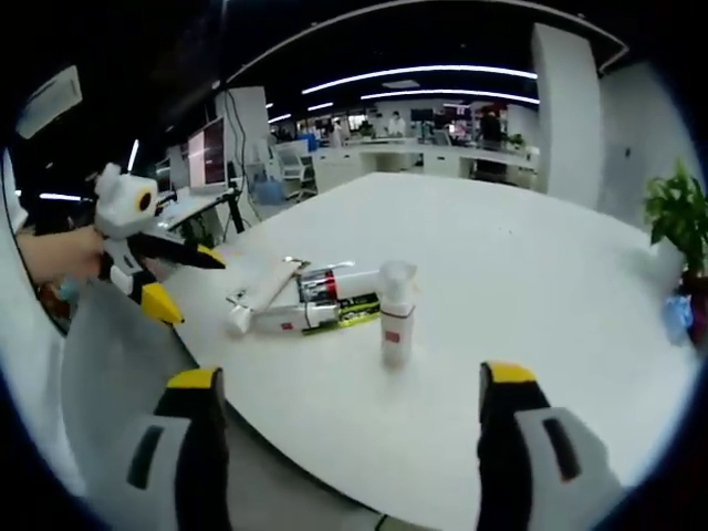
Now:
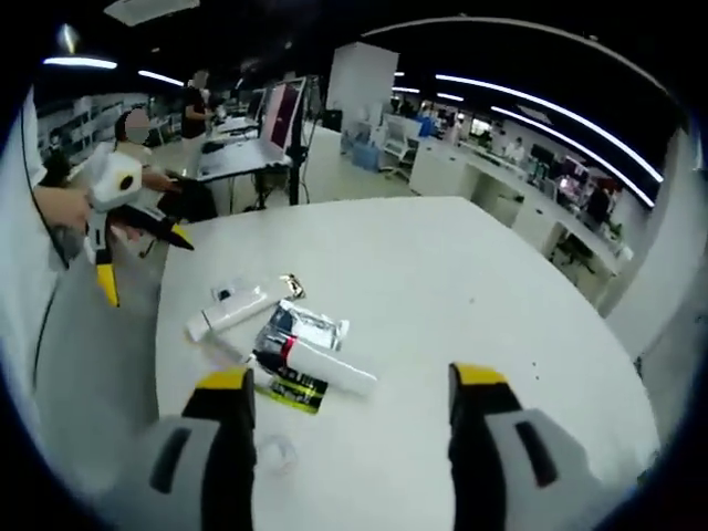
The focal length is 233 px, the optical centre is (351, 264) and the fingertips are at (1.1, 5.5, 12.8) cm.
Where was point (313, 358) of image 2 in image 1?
[355, 280]
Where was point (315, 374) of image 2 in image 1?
[362, 292]
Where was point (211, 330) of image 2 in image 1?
[255, 309]
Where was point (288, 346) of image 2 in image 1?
[332, 280]
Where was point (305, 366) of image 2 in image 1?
[352, 290]
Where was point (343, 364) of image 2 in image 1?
[378, 271]
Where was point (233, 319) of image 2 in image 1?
[267, 297]
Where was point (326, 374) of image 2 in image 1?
[370, 287]
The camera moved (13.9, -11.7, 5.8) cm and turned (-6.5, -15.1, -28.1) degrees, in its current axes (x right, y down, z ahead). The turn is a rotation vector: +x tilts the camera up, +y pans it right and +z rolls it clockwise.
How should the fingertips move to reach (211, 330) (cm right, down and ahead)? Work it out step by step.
In image 1: (255, 309)
Lens distortion: too large to triangulate
Depth ≈ 28.0 cm
Right of the camera ≈ -20.1 cm
Down from the camera ≈ 9.4 cm
From the fingertips = (right, down, depth) − fingertips = (-20.1, 9.4, 28.0) − (1.1, 5.5, 12.8) = (-21.2, 3.9, 15.2) cm
Between the fingers? no
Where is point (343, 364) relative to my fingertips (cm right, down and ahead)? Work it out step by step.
In image 1: (378, 271)
Lens distortion: small
Without the rotation = (378, 271) rotated by (6.5, 15.1, 28.1) degrees = (441, 273)
Disparity in x = 441 − 343 = 98 px
Pixels from centre = 441 − 351 = 90 px
Depth = (focal length × move right − pixels from centre × move ahead) ÷ disparity = (233 × 13.9 − 90 × 5.8) ÷ 98 = (3238.7 − 522) ÷ 98 = 2716.7 ÷ 98 = 27.7 cm
Right of the camera ≈ -1.1 cm
Down from the camera ≈ 12.8 cm
From the fingertips = (right, down, depth) − fingertips = (-1.1, 12.8, 27.7) − (1.1, 5.5, 12.8) = (-2.2, 7.3, 14.9) cm
Between the fingers? no
